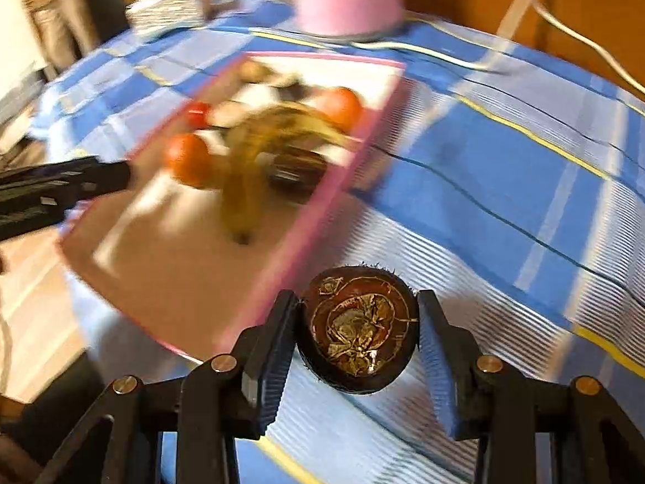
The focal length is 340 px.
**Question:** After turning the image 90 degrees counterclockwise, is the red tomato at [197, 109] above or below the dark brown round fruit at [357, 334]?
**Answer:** below

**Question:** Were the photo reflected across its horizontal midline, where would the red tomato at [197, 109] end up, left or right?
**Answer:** left

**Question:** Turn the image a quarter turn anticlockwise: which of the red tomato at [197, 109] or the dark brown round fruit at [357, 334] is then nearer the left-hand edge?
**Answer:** the red tomato

